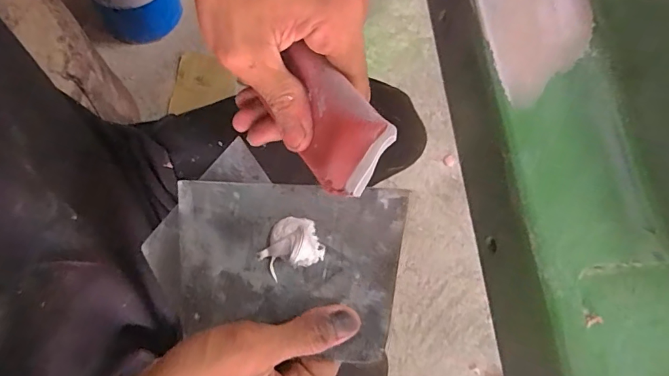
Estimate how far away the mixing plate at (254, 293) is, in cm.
26.3
